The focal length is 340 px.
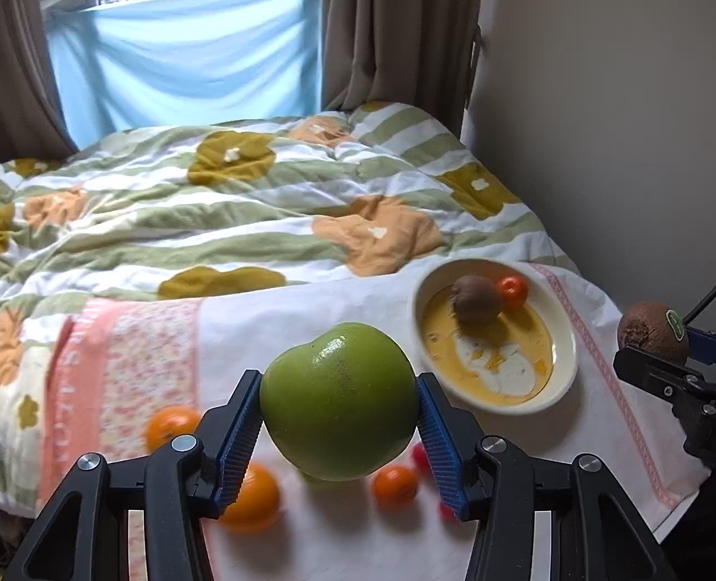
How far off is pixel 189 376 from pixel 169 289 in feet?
1.203

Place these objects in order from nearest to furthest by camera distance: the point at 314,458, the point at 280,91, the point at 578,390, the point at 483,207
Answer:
1. the point at 314,458
2. the point at 578,390
3. the point at 483,207
4. the point at 280,91

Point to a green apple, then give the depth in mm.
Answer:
(340, 399), 89 mm

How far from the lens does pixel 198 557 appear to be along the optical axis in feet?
0.135

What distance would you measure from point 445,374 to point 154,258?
63.2cm

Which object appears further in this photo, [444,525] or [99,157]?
[99,157]

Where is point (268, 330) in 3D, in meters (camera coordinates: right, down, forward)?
(-0.090, 0.040, 0.336)

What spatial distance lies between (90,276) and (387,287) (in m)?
0.656

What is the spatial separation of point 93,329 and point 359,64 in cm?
109.2

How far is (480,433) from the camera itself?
82 mm

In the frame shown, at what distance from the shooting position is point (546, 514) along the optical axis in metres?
0.226

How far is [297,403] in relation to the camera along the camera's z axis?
89mm

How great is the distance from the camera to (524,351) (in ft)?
1.112

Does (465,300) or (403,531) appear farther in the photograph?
(465,300)

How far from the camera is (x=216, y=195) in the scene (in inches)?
29.80

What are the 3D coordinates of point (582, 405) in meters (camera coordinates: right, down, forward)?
(0.252, 0.126, 0.303)

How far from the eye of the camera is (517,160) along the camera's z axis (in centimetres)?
107.1

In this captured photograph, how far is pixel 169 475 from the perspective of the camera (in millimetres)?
58
